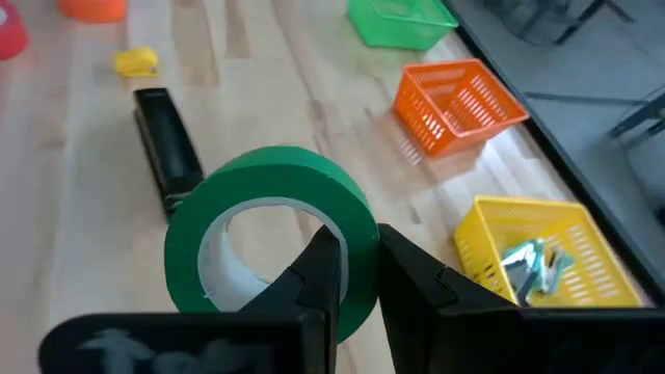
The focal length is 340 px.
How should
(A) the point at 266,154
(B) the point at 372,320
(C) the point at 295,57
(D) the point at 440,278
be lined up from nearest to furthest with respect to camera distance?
(D) the point at 440,278 < (A) the point at 266,154 < (B) the point at 372,320 < (C) the point at 295,57

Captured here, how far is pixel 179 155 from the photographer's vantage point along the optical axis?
24.6cm

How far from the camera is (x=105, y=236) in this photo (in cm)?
24.6

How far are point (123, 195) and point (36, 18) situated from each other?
226 mm

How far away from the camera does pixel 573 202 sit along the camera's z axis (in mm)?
462

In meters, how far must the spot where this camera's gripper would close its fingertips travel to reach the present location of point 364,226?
0.018

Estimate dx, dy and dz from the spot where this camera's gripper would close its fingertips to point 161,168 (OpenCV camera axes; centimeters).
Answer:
(-12.9, -3.0, 12.8)

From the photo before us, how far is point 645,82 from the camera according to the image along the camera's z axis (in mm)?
3362

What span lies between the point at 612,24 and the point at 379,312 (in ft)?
17.564

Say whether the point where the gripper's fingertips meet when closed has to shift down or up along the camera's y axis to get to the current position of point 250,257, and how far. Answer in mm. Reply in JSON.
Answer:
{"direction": "down", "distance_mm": 39}

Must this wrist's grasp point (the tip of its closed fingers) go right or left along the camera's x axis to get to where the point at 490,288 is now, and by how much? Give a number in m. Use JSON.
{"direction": "right", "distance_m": 0.130}

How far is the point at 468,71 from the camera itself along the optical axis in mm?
476

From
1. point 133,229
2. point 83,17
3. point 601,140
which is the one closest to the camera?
point 133,229

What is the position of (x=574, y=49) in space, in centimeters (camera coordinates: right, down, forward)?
(236.5, -132.3, 325.4)

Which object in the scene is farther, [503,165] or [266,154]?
[503,165]

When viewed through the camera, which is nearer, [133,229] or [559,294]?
[133,229]

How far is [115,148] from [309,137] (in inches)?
7.08

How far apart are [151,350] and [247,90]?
0.367 m

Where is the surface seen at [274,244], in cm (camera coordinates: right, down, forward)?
(-4.7, 5.0, 28.6)

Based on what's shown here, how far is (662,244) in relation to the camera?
1.998 m

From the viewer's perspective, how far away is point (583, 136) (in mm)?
2408

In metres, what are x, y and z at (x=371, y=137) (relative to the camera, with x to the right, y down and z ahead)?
(0.048, -0.056, 0.399)

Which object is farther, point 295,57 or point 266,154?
point 295,57

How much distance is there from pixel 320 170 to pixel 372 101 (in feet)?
1.206

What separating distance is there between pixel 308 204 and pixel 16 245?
0.812ft

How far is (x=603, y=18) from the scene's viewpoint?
4.023 meters

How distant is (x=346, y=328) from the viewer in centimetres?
9.8
